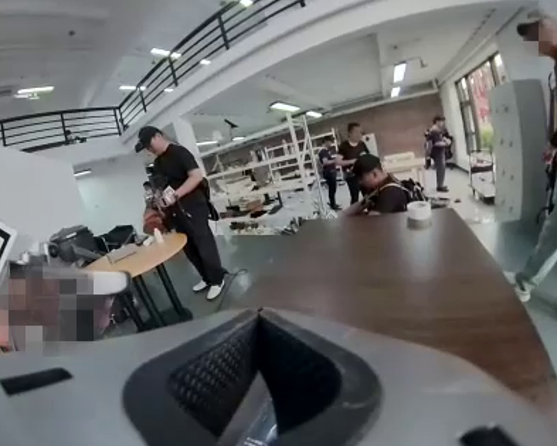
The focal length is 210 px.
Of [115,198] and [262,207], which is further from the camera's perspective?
[115,198]

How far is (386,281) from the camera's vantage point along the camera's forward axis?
2.001ft

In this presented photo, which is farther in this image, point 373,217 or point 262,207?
point 262,207

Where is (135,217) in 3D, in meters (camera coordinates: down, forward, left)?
(-0.117, 5.643, 4.329)

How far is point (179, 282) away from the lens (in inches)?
100.06

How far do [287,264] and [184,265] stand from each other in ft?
8.712

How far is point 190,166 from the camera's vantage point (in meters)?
1.771

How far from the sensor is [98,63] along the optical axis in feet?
12.029

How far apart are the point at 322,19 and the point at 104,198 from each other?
20.894 feet

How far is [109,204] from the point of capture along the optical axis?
4.929 meters

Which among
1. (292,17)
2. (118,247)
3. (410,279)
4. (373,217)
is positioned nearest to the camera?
(410,279)

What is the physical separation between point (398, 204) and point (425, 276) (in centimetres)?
85.5

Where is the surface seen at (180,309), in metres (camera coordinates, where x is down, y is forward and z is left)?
(0.868, 1.907, 0.945)

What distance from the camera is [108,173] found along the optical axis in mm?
4895

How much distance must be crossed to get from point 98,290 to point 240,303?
1.777ft

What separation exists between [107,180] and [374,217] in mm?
6636

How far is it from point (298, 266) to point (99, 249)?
302.7 cm

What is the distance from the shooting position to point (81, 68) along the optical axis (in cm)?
362.8

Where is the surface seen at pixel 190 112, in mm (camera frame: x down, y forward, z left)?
(-1945, 3263, 1531)

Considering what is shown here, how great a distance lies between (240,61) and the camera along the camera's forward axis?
94.68 inches

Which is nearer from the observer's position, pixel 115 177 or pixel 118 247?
pixel 118 247

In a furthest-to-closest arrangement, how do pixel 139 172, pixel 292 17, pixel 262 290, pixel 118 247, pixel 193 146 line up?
pixel 139 172
pixel 193 146
pixel 118 247
pixel 292 17
pixel 262 290

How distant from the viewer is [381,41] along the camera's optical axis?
2285mm
